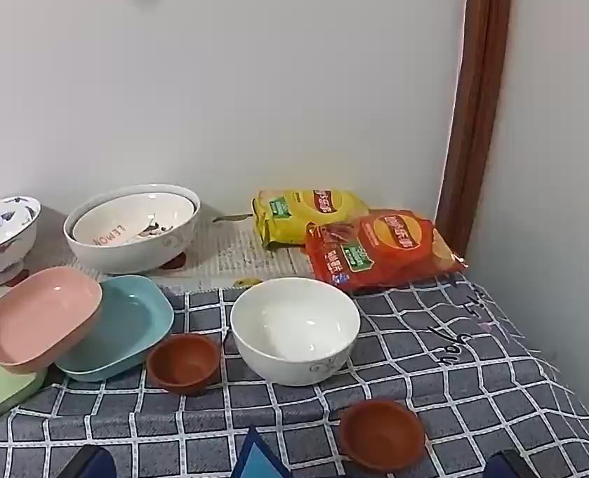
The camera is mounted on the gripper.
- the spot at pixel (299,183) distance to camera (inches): 28.7
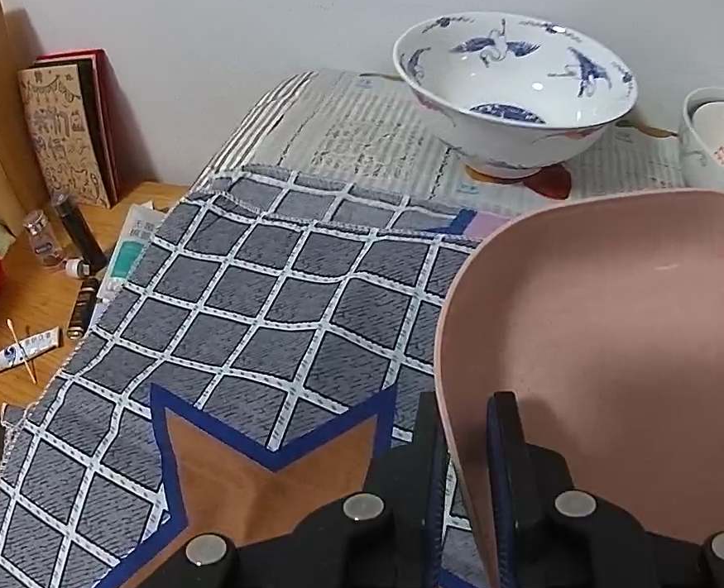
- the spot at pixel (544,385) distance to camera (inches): 5.4
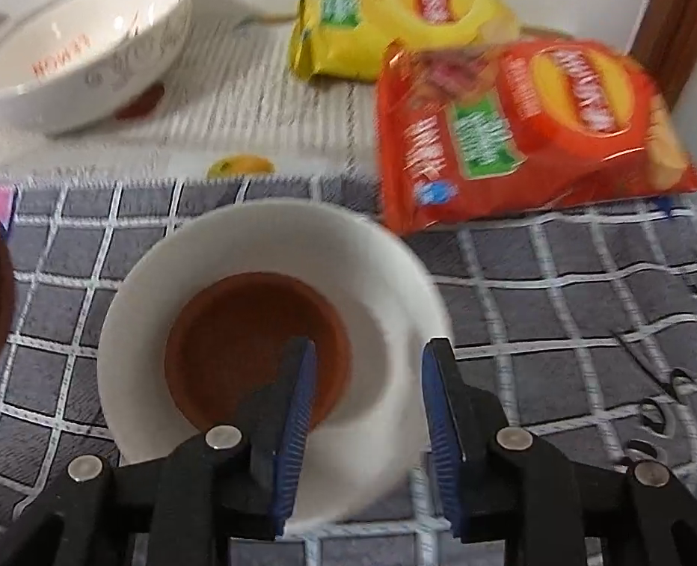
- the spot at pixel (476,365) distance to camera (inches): 7.8
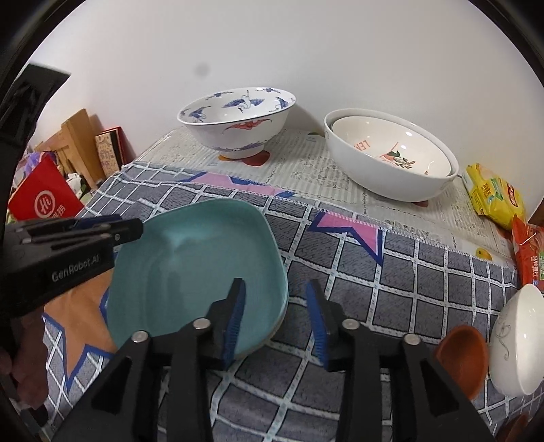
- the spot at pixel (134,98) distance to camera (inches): 15.7
